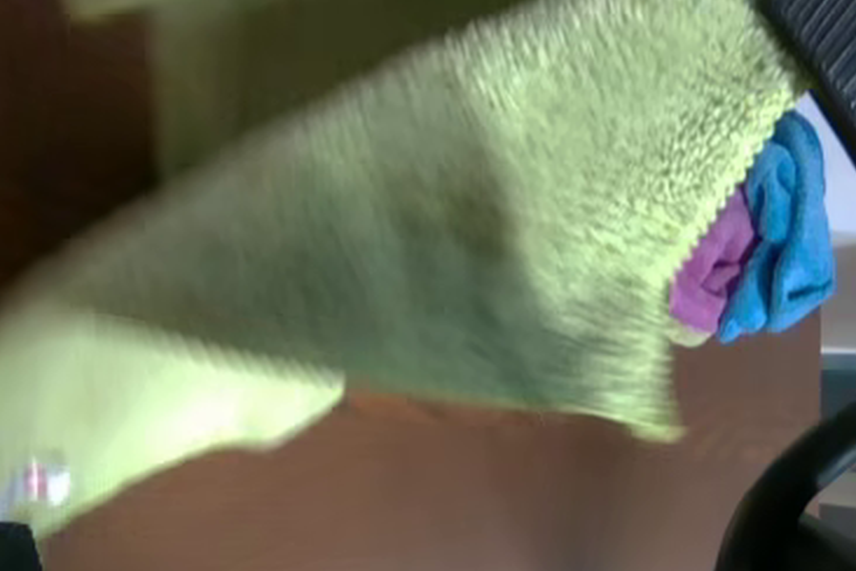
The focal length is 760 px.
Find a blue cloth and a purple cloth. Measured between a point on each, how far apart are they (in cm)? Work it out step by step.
Blue cloth: at (787, 281), depth ≈ 61.1 cm
Purple cloth: at (709, 272), depth ≈ 62.6 cm
Difference in the image plane ≈ 5.7 cm
Depth difference = 62.6 - 61.1 = 1.5 cm
Total distance = √(difference in the image plane² + depth difference²) = √(5.7² + 1.5²) = 5.9 cm
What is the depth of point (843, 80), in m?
0.116
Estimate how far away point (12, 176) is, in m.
0.280
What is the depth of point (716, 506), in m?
0.715
